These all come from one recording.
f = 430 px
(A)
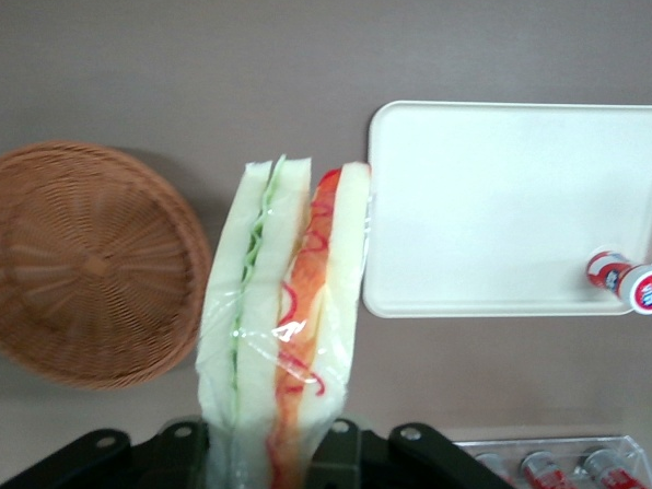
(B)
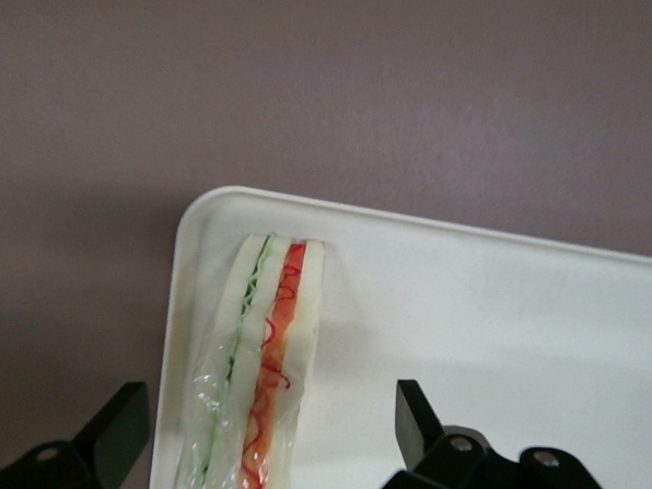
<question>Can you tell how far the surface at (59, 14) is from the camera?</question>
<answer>approx. 9.5 inches</answer>
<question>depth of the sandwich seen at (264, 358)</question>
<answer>approx. 8.1 inches</answer>
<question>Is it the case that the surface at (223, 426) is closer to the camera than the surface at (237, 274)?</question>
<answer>yep</answer>
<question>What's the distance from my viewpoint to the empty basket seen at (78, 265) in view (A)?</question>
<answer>approx. 20.5 inches</answer>
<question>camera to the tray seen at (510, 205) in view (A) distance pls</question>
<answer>approx. 20.8 inches</answer>
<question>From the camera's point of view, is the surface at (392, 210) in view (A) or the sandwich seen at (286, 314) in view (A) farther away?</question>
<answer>the surface at (392, 210) in view (A)</answer>
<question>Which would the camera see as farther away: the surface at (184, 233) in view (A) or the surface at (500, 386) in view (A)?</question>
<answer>the surface at (500, 386) in view (A)</answer>
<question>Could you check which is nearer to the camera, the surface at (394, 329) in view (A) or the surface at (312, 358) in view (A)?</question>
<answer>the surface at (312, 358) in view (A)</answer>
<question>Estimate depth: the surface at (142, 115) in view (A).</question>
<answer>approx. 19.2 inches</answer>
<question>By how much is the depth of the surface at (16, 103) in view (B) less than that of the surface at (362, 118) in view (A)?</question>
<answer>9.8 inches</answer>
